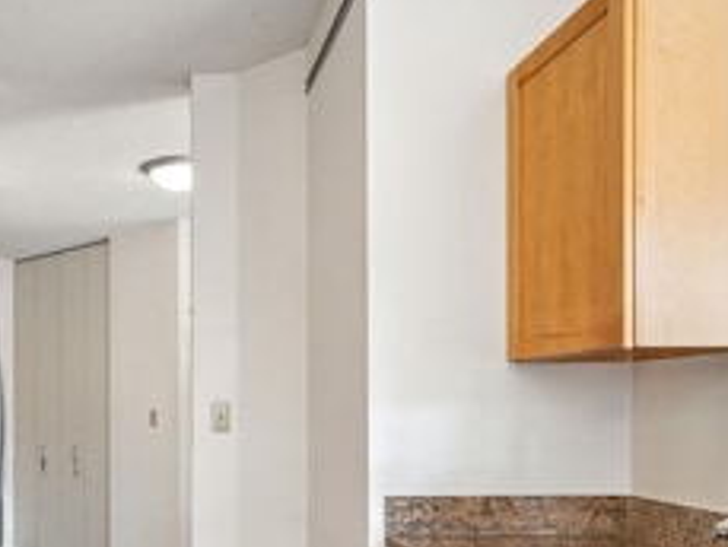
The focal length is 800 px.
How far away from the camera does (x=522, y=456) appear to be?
218 cm

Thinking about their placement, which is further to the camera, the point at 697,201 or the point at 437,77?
the point at 437,77

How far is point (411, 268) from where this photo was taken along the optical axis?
2184 millimetres

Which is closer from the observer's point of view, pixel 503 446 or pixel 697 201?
pixel 697 201

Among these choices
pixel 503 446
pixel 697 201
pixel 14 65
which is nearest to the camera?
pixel 697 201

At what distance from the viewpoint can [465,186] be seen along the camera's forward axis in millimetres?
2261

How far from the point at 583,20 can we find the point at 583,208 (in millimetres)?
385

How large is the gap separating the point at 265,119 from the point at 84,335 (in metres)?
3.40

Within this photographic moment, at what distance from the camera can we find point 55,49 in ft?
9.31

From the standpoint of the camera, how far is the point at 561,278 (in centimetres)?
199

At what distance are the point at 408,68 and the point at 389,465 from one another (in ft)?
3.34

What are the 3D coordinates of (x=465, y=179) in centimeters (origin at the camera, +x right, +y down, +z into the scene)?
(22, -22, 226)

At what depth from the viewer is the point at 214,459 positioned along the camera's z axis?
2.88m

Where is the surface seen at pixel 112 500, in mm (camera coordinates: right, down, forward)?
(-1826, 1661, 5461)

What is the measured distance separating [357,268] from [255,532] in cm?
116

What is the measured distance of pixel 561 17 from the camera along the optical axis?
7.91 ft

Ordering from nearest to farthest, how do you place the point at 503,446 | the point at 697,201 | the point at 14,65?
the point at 697,201
the point at 503,446
the point at 14,65

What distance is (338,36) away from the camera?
2575mm

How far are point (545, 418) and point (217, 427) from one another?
123cm

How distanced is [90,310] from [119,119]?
8.51 ft

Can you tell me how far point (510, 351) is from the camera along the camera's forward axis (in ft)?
7.12

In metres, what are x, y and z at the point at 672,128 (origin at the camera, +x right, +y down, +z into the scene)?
(0.55, -0.25, 1.82)
